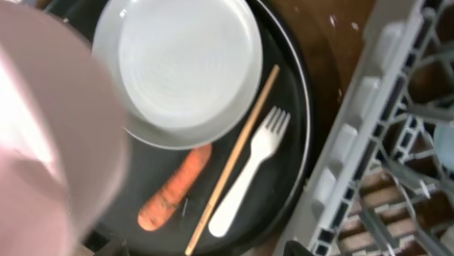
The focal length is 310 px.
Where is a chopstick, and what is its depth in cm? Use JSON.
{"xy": [245, 133], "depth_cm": 33.2}
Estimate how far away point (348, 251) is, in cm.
32.1
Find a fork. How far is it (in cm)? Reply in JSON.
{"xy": [268, 136], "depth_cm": 32.1}
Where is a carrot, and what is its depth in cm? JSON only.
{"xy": [157, 210], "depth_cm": 34.9}
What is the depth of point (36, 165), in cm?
16.4
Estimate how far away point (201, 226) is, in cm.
36.3
